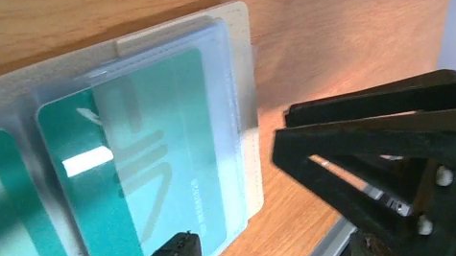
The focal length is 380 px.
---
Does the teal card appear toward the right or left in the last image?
left
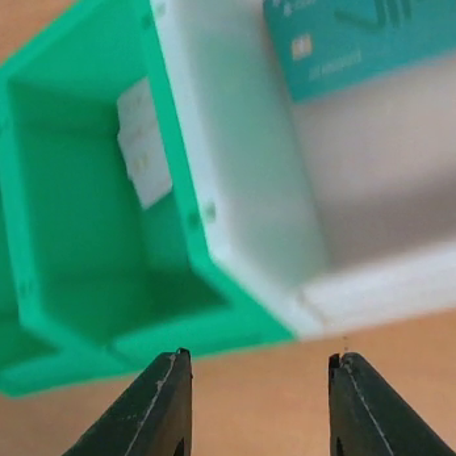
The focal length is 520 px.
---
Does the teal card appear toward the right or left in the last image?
right
